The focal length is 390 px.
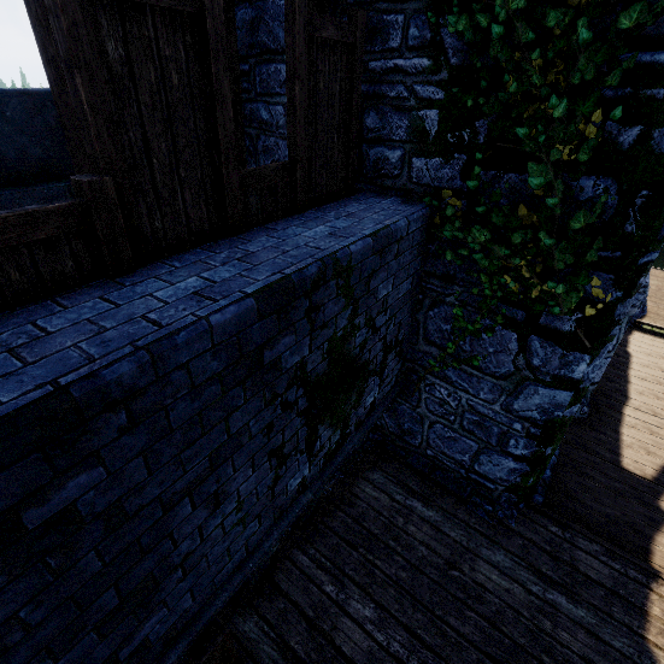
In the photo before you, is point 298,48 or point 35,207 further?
point 298,48

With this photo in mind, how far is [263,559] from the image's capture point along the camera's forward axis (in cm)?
401

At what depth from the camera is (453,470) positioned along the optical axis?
19.4 ft

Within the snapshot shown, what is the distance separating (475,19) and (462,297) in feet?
8.65

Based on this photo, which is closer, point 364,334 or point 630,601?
point 364,334

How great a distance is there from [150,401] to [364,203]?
3.39 meters

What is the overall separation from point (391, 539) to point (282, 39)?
659 cm

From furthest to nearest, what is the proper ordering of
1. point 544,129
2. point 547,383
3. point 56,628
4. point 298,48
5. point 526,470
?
1. point 526,470
2. point 547,383
3. point 544,129
4. point 298,48
5. point 56,628

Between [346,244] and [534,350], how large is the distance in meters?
2.66

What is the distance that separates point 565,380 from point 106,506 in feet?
15.0

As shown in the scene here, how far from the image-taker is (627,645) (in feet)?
13.8

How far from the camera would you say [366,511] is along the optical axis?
215 inches

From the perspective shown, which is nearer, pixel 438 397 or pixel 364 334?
pixel 364 334

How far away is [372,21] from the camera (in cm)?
420

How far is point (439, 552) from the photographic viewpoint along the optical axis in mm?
4994

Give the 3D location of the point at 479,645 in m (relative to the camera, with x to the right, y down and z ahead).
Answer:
(1.60, 3.43, 4.13)

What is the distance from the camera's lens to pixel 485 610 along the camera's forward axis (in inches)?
175

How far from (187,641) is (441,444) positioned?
4.16m

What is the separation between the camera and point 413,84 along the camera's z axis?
4.19 metres

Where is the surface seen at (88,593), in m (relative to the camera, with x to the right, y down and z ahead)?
(-1.30, 1.40, 1.96)

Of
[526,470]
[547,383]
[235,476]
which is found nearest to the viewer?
[235,476]

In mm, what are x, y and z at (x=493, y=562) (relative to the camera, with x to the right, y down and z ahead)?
(2069, 2973, 4923)

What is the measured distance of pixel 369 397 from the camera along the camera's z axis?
4776mm
